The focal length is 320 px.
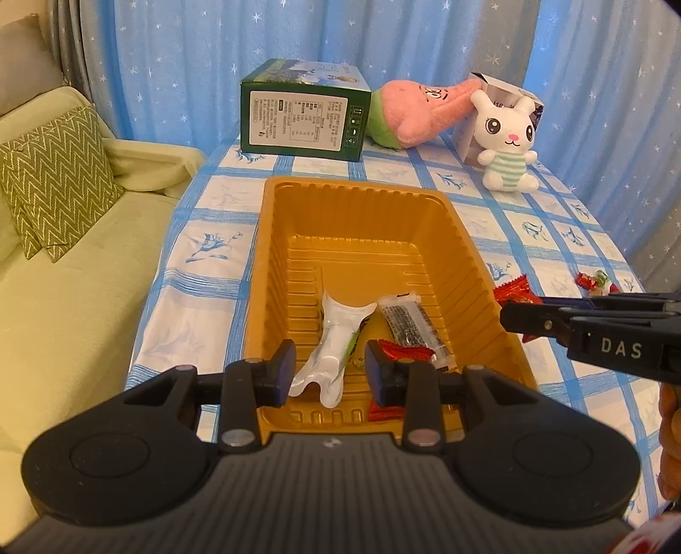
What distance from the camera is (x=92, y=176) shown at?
2.529ft

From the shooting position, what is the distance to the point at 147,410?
0.063 meters

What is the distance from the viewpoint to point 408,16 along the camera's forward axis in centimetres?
58.8

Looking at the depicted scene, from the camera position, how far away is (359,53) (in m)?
0.685

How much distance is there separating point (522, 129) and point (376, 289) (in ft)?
1.335

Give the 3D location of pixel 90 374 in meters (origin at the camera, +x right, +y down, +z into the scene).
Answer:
(-0.545, 0.236, 0.532)

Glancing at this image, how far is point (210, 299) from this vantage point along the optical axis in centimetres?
29.1

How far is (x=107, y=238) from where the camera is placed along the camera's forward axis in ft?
2.547

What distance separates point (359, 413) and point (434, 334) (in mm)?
96

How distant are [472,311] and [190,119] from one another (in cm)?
105.8

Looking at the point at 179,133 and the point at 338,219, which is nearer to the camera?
the point at 338,219

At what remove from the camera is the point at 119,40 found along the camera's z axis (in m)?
0.687

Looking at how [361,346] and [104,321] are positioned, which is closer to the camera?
[361,346]

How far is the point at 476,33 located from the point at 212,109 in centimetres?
80.4

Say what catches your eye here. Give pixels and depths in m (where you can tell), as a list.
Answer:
- dark wrapped bar (409, 324): 0.276 m
- orange plastic tray (273, 238): 0.276 m
- green box (304, 112): 0.451 m
- pink plush (419, 112): 0.503 m
- red snack packet (404, 354)
- zigzag cushion (55, 178)

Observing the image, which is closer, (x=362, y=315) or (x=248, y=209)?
(x=362, y=315)

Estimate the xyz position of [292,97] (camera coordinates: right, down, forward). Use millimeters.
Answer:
(-61, -262, 431)

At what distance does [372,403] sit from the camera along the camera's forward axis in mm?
237
